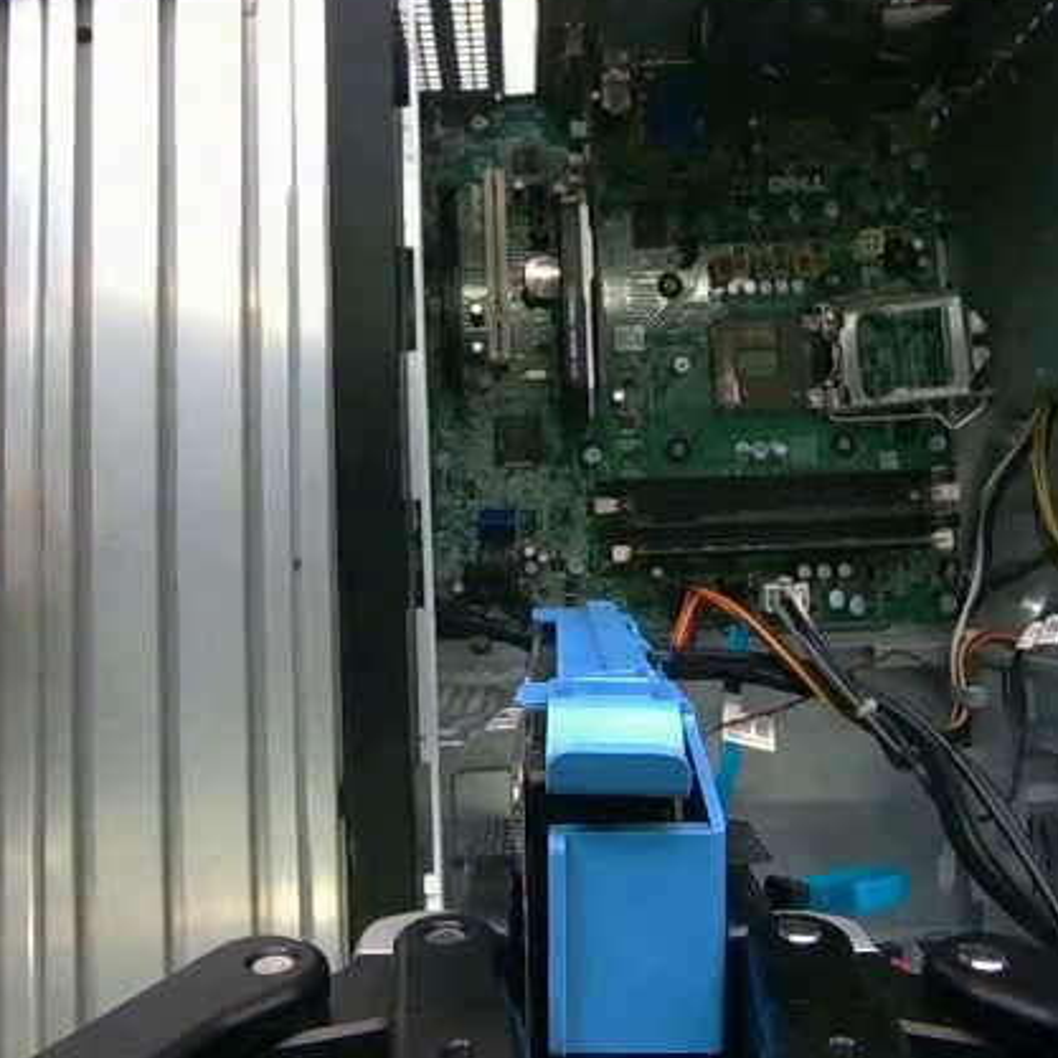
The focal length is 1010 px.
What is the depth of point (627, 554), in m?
0.427
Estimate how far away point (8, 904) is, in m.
0.447
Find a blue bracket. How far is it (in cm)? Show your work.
Location: (633, 889)
Opposite edges: (548, 837), (725, 822)
Apparent span = sqrt((725 - 548)**2 + (837 - 822)**2) = 178 px
Actual span ~ 2.1 cm
Distance from the camera = focal length * actual span / apparent span = 1010 * 2.1 / 178 = 11.9 cm
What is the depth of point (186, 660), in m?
0.458
